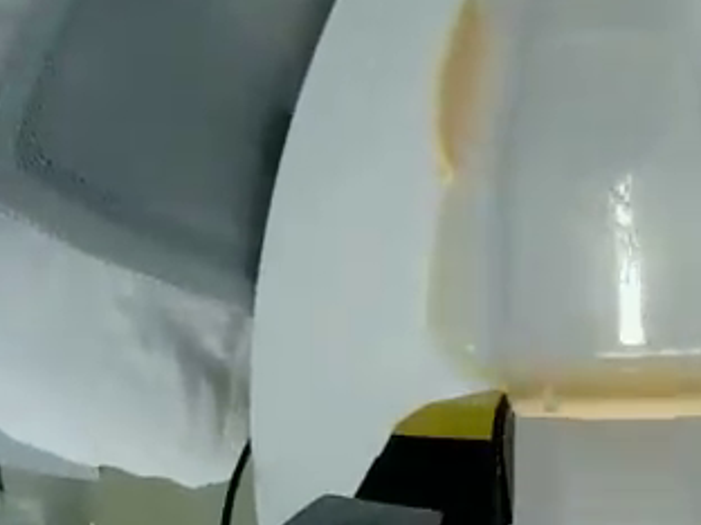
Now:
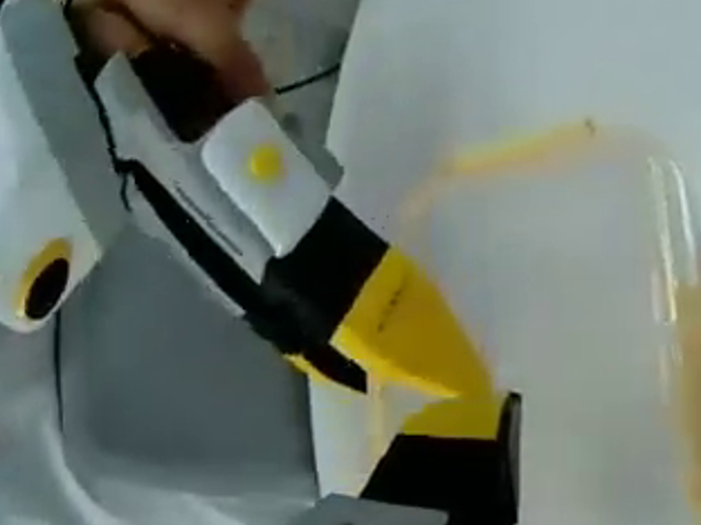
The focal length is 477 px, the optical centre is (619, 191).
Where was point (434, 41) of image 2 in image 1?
out of view
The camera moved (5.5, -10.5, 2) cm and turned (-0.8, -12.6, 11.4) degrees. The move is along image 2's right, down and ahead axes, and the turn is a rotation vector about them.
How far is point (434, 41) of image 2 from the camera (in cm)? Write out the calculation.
Match in image 1: out of view, so can't triangulate
Estimated depth ≈ 30.6 cm
